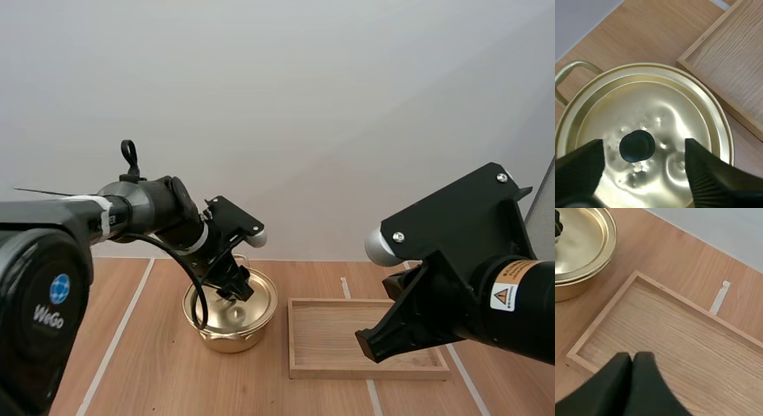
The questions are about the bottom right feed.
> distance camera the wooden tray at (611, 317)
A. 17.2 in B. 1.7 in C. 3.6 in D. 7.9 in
A
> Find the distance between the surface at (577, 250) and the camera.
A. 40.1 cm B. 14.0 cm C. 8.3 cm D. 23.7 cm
A
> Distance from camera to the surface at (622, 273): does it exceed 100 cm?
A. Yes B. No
B
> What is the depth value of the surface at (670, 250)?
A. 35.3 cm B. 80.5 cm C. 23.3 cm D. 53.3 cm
D
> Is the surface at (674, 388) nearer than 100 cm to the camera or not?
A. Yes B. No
A
